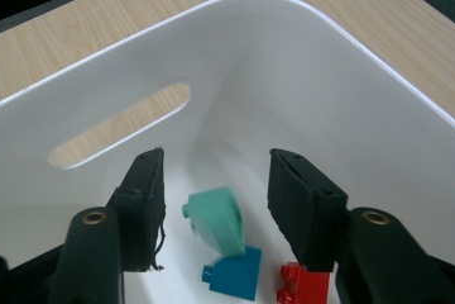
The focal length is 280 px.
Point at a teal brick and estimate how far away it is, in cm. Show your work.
Location: (235, 270)
Opposite edges: (204, 266), (258, 274)
Span in the image = √((258 - 204)² + (274 - 266)²) = 55 px
Physical span ≈ 3.6 cm
Distance = focal length · physical span / span in the image = 280 · 3.6 / 55 = 18.3 cm
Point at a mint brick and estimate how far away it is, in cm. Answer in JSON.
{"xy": [216, 221], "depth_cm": 17.1}
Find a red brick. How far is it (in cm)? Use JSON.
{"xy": [302, 281], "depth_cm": 17.0}
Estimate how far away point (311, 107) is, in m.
0.137
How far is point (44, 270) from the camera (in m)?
0.062
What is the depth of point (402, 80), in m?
0.092
